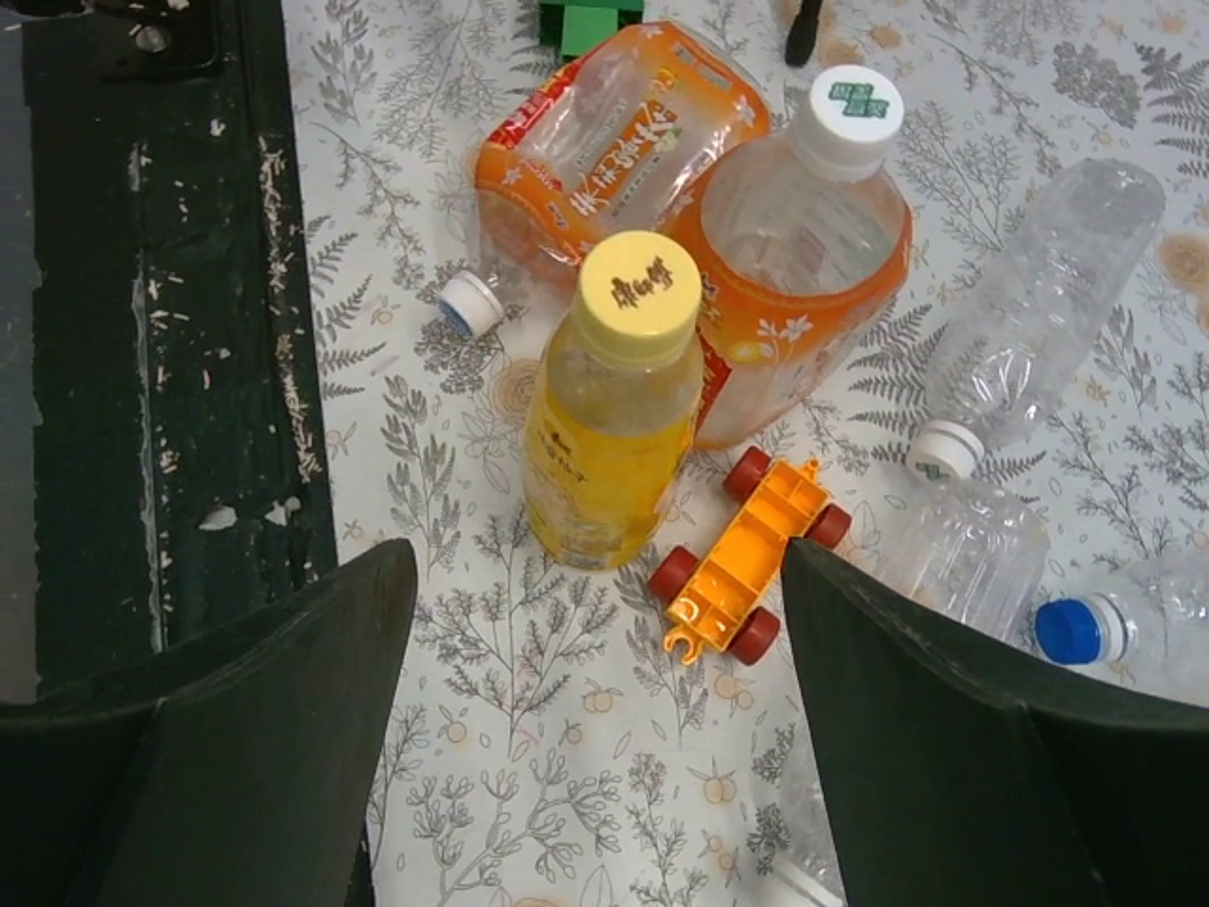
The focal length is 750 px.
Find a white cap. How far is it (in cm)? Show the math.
Location: (845, 127)
Endpoints: (820, 171), (877, 73)
Span in pixels = √((877 - 820)² + (171 - 73)²) = 113 px
Actual span ≈ 3.3 cm
Depth = focal length × actual span / span in pixels = 750 × 3.3 / 113 = 21.9 cm
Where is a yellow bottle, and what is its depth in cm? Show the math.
Location: (611, 424)
Endpoints: (539, 381), (694, 420)
Span in pixels = √((694 - 539)² + (420 - 381)²) = 160 px
Actual span ≈ 4.7 cm
Depth = focal length × actual span / span in pixels = 750 × 4.7 / 160 = 22.0 cm
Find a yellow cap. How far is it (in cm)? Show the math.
Location: (635, 307)
Endpoints: (624, 367), (650, 233)
Span in pixels = √((650 - 624)² + (367 - 233)²) = 136 px
Actual span ≈ 3.3 cm
Depth = focal length × actual span / span in pixels = 750 × 3.3 / 136 = 18.2 cm
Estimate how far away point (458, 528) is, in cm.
37.4
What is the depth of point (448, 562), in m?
0.369
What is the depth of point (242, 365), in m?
0.398
